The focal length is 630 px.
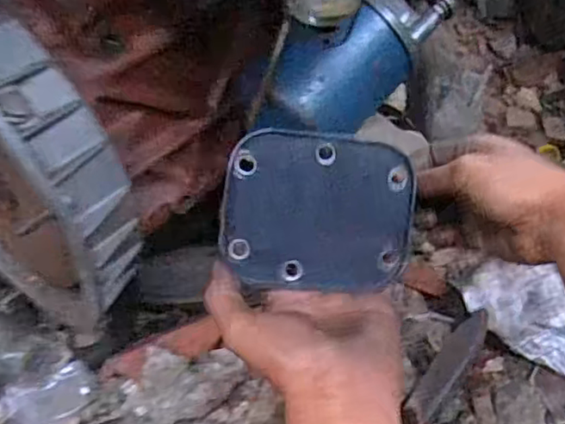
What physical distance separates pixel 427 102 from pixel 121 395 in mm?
480

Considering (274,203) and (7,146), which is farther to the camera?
(7,146)

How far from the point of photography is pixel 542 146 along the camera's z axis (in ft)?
2.734

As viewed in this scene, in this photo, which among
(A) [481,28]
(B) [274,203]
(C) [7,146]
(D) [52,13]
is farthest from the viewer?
(A) [481,28]

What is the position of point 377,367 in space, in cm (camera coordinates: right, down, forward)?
(5.0, 8.2, 33.1)

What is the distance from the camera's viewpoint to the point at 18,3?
455mm

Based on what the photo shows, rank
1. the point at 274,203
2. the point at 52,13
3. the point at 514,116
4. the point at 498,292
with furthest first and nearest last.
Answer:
the point at 514,116, the point at 498,292, the point at 52,13, the point at 274,203

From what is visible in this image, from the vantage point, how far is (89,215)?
0.484 m

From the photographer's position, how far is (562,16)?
32.74 inches

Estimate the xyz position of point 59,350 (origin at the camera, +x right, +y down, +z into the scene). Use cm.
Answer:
(-24.5, 15.2, 71.1)

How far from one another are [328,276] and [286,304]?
0.033 meters

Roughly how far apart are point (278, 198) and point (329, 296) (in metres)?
0.066

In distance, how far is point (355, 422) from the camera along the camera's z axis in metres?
0.305

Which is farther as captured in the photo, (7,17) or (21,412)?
(21,412)

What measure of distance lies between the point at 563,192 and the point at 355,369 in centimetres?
15.6

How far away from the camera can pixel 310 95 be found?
1.664 feet

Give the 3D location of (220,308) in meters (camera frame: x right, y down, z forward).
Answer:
(-0.035, 0.055, 0.358)

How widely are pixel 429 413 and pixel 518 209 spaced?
30.1 cm

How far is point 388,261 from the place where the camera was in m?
0.393

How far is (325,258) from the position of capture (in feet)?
1.279

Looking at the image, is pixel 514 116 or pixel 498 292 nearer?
pixel 498 292

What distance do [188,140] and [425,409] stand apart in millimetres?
339

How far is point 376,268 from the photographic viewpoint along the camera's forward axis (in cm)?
39.3
